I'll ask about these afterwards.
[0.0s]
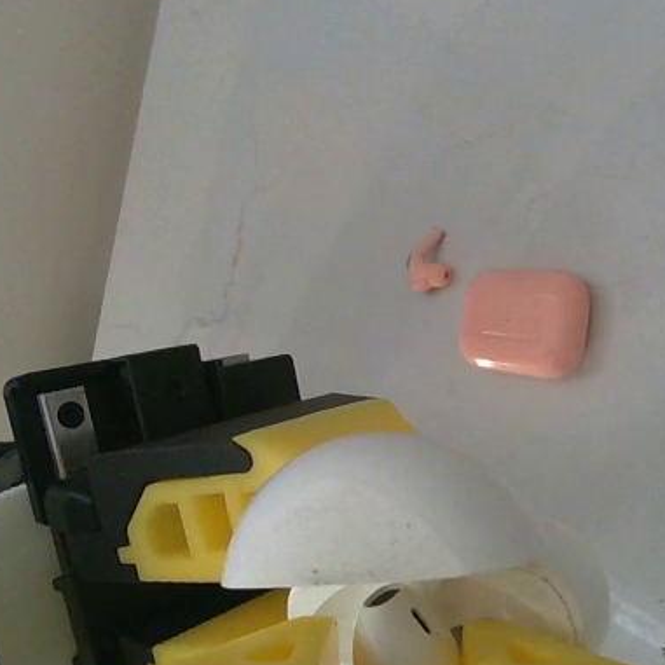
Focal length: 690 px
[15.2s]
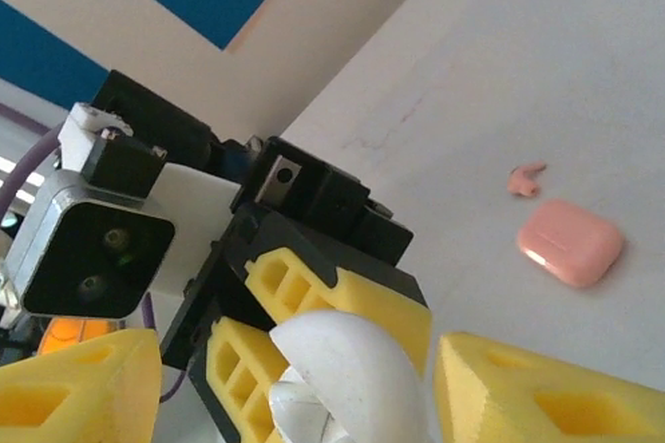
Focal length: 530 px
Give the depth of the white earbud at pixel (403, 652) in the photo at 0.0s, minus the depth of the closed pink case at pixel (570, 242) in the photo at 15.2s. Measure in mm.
-234 mm

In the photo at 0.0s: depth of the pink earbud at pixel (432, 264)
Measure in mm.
337 mm

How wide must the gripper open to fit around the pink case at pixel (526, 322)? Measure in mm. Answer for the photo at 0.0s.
56 mm

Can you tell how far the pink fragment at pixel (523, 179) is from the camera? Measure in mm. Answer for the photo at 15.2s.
383 mm

